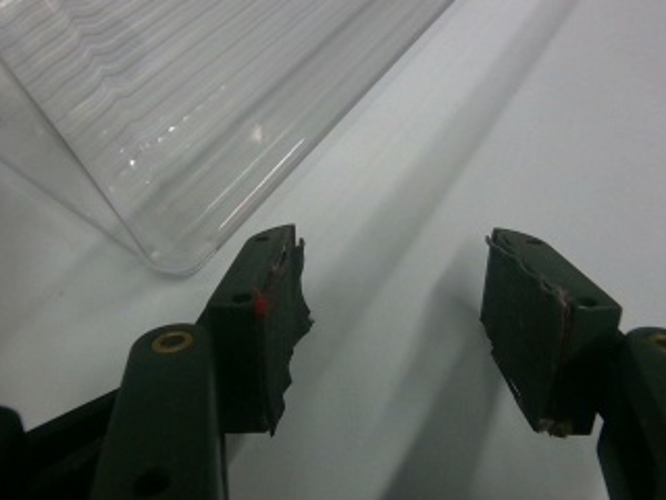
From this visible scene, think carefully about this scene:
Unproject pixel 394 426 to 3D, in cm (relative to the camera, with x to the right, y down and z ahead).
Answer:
(1.3, 3.8, 9.6)

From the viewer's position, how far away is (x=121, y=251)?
0.12 metres

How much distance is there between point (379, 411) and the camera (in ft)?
0.32

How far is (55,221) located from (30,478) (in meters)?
0.08

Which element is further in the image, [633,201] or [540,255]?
[633,201]

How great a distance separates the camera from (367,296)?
11.1 cm

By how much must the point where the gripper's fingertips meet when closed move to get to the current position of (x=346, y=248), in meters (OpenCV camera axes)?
(-0.011, -0.008, 0.005)

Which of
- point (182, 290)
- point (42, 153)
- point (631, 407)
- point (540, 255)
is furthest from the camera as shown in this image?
point (42, 153)

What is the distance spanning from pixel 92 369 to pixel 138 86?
0.300 feet

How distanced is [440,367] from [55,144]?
126mm

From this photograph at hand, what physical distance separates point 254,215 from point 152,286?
31 mm

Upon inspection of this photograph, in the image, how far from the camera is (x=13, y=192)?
0.418 ft

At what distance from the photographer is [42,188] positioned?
5.04 inches

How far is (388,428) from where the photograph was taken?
9.6 centimetres

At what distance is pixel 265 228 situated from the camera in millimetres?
121

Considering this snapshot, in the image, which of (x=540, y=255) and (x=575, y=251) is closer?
(x=540, y=255)

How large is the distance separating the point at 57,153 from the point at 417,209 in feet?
0.34

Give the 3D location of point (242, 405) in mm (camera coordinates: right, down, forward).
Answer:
(-14, 25, 72)

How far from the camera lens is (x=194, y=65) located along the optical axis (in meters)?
0.15

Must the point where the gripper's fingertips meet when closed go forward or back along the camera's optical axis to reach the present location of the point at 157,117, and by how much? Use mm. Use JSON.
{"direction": "forward", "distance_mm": 28}

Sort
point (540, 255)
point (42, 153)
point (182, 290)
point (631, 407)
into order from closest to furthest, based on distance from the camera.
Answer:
point (631, 407)
point (540, 255)
point (182, 290)
point (42, 153)

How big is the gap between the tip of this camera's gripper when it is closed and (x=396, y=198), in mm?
25

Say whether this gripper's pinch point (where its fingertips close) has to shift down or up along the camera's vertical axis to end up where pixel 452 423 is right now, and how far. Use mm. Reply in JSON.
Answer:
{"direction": "down", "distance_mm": 30}

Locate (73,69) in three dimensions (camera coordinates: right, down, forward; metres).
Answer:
(-0.085, -0.059, 0.151)

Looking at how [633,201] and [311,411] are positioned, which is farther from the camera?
[633,201]

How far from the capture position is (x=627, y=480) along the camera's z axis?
5.9 centimetres

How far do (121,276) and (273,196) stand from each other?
0.04 meters
